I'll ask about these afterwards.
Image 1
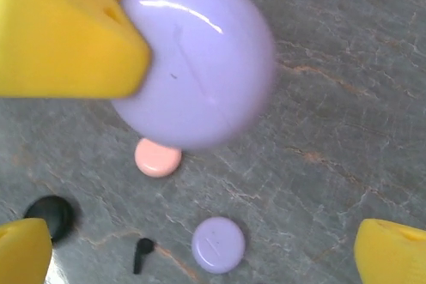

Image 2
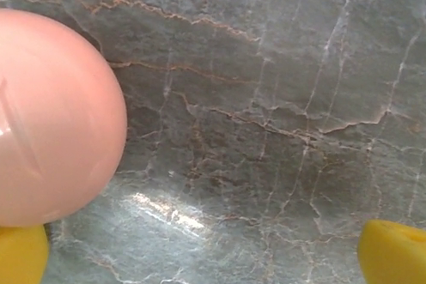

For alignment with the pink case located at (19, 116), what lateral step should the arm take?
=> Left by 3.9 centimetres.
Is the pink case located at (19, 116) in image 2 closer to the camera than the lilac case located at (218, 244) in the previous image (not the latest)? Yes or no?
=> Yes.
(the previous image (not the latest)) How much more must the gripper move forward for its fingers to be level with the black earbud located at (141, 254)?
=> ~15.8 centimetres.
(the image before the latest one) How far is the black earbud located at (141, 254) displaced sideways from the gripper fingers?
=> Left by 5.8 centimetres.
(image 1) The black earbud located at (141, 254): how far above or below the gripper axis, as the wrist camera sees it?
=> Down by 19.3 centimetres.
